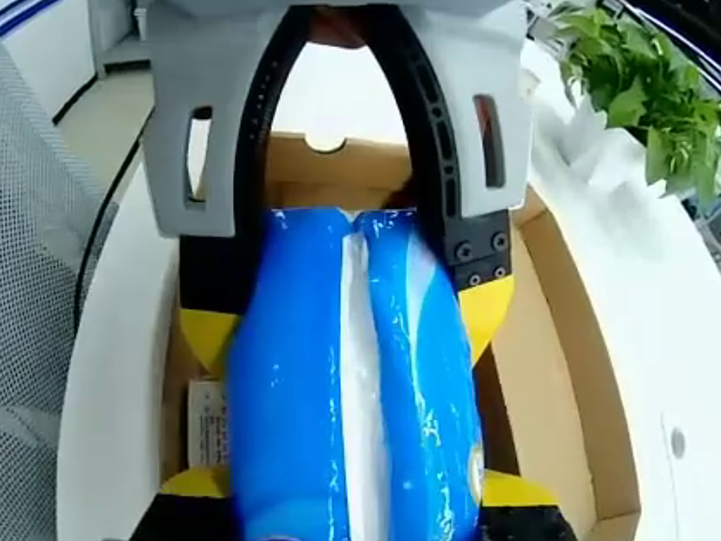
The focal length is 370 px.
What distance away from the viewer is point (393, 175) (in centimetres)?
27.4

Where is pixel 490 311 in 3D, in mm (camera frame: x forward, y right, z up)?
(110, 41, -13)

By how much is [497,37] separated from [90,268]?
1.010 ft

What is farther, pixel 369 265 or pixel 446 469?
pixel 369 265

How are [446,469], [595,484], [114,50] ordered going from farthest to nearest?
[114,50], [595,484], [446,469]

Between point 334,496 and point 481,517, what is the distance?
36mm

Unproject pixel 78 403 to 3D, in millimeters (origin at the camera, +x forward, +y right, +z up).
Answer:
(176, -187, -84)

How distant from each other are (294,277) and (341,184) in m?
0.193

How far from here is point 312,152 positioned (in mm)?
249

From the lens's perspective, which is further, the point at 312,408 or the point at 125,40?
the point at 125,40

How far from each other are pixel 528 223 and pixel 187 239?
331 mm

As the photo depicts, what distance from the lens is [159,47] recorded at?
2.60 inches

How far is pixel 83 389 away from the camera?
182 mm

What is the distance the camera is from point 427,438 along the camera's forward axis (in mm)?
72

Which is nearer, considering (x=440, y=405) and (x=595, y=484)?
(x=440, y=405)

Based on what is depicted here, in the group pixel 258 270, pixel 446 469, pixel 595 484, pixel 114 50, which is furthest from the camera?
pixel 114 50

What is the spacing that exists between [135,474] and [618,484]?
33.8cm

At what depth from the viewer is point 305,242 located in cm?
10.2

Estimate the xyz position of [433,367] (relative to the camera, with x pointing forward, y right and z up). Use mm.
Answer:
(83, 17, -23)

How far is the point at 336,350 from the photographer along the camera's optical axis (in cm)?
8.4

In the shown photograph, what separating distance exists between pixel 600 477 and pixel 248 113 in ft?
1.029

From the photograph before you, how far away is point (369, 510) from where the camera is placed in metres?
0.064

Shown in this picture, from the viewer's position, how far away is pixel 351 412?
0.248ft
